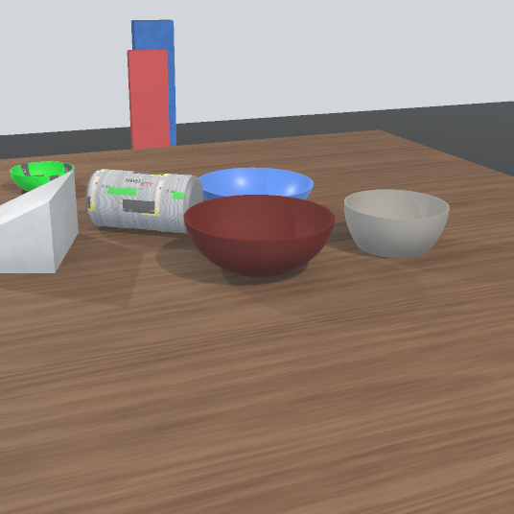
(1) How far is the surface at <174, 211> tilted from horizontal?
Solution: 88°
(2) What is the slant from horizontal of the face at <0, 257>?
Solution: 90°
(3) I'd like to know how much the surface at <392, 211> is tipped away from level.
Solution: 71°
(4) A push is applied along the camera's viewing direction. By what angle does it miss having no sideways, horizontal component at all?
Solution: 69°
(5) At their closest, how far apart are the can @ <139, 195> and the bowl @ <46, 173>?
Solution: 12.1cm
